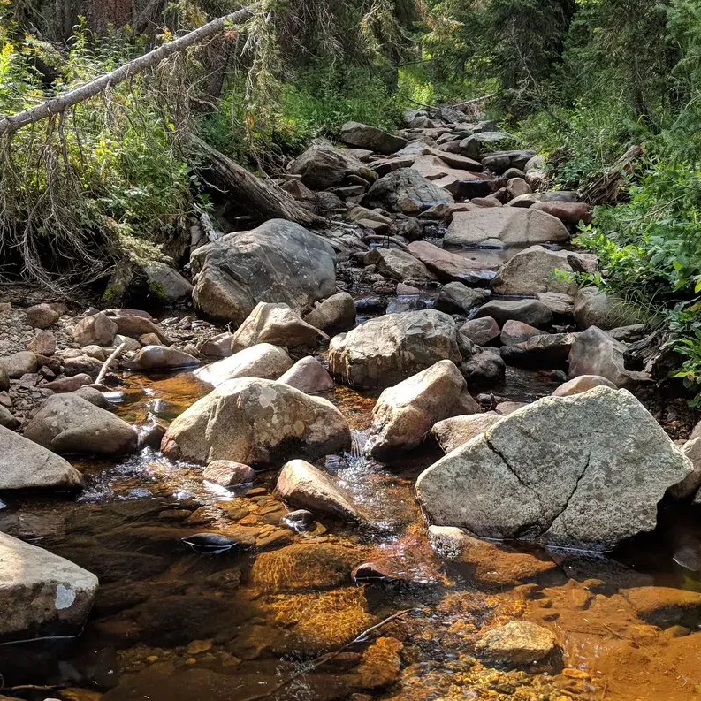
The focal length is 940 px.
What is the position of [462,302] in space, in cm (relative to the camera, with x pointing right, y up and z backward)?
(112, 48, -926)

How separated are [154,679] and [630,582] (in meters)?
2.26

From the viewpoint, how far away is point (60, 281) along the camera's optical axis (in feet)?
29.2

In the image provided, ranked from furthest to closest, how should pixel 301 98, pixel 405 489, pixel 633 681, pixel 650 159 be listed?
pixel 301 98 → pixel 650 159 → pixel 405 489 → pixel 633 681

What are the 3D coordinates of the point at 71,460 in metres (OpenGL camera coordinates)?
(-1.72, -0.68, -6.00)

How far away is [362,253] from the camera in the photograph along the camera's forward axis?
11131 mm

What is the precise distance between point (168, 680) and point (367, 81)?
1769 cm

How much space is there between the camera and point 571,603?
4328 millimetres

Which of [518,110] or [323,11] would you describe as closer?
[323,11]

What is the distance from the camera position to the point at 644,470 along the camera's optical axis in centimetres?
489

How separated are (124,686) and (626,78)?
9.48 meters

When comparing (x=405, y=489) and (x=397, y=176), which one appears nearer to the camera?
(x=405, y=489)

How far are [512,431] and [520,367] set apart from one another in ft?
9.18

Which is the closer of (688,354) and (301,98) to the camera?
(688,354)

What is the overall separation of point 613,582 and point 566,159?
422 inches

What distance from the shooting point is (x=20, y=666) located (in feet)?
12.7

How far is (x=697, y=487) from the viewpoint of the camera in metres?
5.17

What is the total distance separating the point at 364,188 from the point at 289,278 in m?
5.60

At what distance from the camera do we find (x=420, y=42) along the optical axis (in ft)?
49.5

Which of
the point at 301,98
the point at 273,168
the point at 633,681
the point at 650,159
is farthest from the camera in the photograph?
the point at 301,98

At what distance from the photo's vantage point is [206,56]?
32.8 feet

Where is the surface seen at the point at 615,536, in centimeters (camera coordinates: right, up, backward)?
(140, -98, -487)

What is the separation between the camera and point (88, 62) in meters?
8.49
